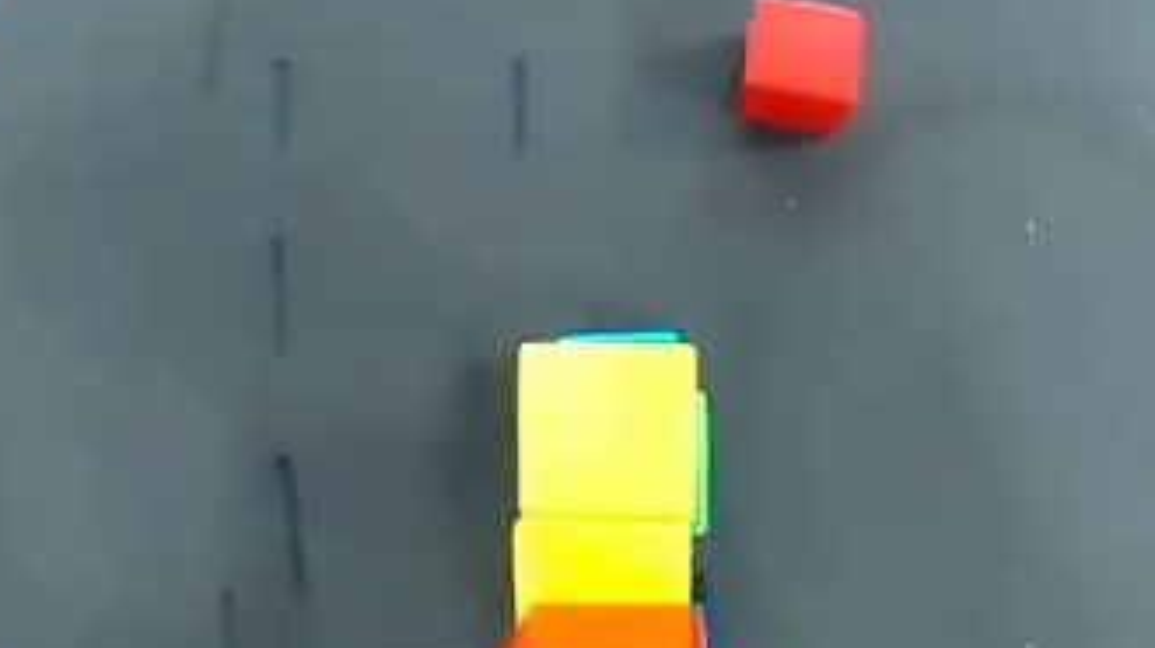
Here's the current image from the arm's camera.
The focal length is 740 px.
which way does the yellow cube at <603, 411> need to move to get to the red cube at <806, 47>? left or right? Right
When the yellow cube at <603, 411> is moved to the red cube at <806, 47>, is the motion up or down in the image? Up
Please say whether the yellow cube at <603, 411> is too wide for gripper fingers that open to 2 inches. No
